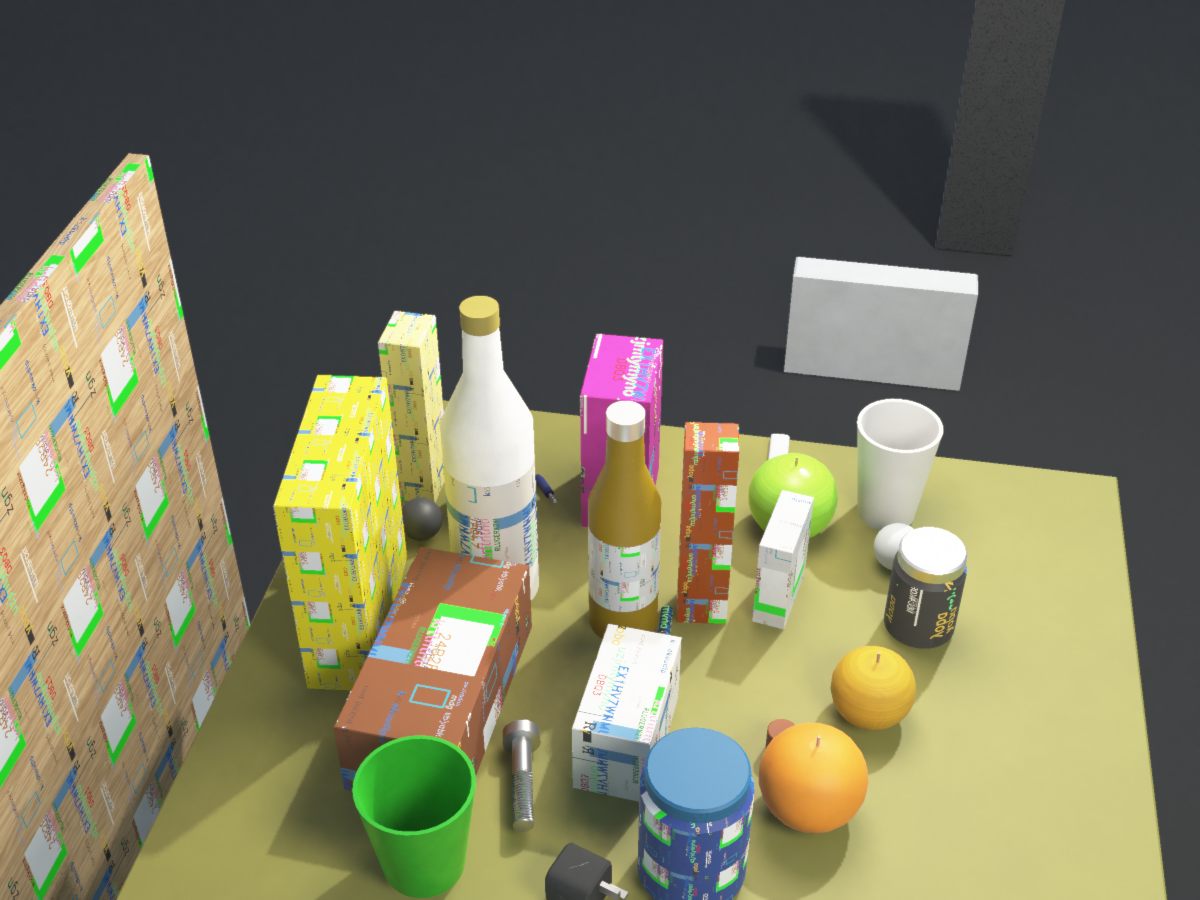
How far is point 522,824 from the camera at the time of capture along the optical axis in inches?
44.97

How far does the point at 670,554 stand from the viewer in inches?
54.70

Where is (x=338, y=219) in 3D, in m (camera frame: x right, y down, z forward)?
(-0.559, -0.493, 3.248)

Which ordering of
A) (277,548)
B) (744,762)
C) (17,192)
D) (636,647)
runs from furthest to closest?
(17,192)
(277,548)
(636,647)
(744,762)

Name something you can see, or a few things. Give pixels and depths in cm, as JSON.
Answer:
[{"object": "bottle", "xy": [624, 529], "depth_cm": 121.8}, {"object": "cup", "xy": [892, 469], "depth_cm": 135.3}]

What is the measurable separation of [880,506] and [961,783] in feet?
0.953

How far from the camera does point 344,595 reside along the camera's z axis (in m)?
1.191

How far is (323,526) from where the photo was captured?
1.144 metres

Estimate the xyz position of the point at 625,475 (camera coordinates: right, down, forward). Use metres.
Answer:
(0.020, 0.020, 1.199)

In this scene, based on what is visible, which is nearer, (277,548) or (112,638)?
(112,638)

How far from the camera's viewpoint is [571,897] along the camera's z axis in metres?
1.082

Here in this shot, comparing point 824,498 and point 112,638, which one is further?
point 112,638

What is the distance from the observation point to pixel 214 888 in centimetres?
112.0

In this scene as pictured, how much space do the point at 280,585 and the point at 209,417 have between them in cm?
144.8

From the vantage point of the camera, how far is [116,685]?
59.60 inches

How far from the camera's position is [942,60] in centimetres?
382.5

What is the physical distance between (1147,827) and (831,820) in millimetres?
252

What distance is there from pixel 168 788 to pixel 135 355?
20.01 inches
